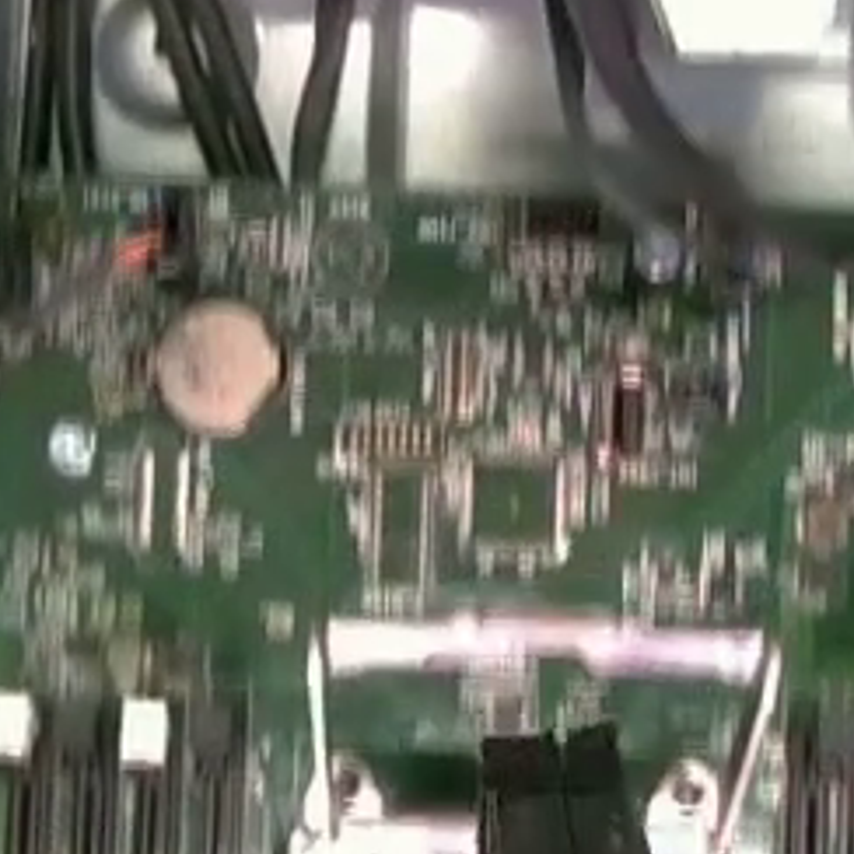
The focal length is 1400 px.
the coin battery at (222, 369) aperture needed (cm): 2.2
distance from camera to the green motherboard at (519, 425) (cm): 22.8
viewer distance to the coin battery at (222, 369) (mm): 221
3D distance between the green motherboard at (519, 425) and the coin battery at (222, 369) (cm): 4.9
